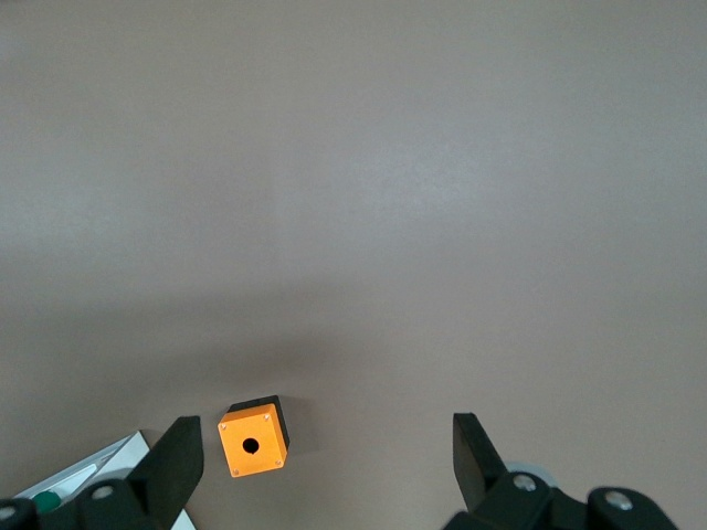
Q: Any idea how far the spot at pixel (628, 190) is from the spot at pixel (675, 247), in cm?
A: 10.9 centimetres
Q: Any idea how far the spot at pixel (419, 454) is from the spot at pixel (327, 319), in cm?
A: 24.4 centimetres
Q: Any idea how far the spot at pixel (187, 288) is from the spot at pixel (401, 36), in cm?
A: 45.5 centimetres
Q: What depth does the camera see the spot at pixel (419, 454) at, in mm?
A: 631 millimetres
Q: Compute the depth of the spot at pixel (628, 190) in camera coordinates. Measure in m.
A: 0.592 metres
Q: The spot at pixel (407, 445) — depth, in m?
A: 0.630 metres
